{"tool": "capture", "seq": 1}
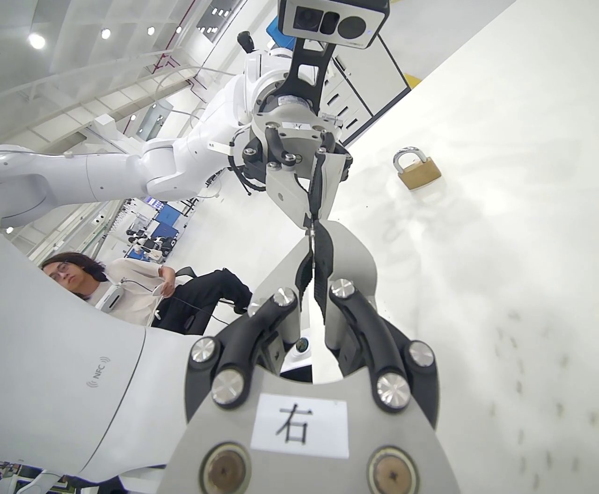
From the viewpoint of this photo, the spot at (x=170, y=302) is 1408 millimetres away.
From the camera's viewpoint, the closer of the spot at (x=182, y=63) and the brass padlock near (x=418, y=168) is the brass padlock near (x=418, y=168).
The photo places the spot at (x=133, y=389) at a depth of 279 millimetres.
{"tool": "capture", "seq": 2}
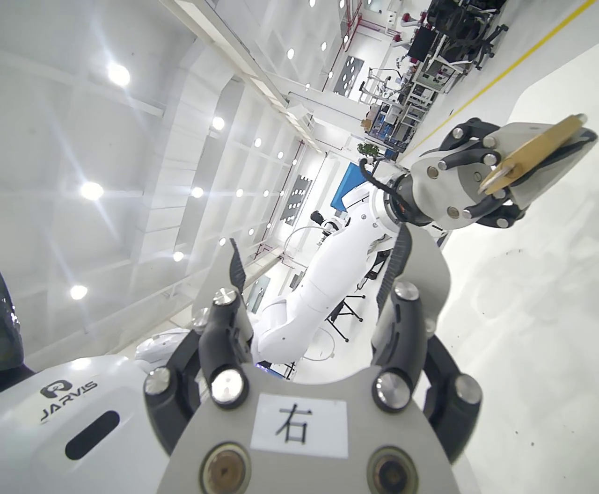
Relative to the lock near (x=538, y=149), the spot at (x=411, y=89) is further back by 5658 millimetres.
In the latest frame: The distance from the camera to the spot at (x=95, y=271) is 3540 millimetres.
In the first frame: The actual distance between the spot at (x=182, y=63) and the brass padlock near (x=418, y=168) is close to 6742 millimetres.
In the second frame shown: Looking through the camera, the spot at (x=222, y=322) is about 89 millimetres away.
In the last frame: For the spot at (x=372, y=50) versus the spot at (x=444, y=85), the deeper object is the spot at (x=372, y=50).
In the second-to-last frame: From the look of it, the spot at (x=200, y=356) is 70 millimetres from the camera.
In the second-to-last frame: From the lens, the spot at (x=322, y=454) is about 47 millimetres away.
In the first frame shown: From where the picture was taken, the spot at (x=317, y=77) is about 210 millimetres away.
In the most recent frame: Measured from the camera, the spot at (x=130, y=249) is 4038 millimetres away.
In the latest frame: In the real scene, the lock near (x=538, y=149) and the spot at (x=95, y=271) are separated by 5012 millimetres, point to point.
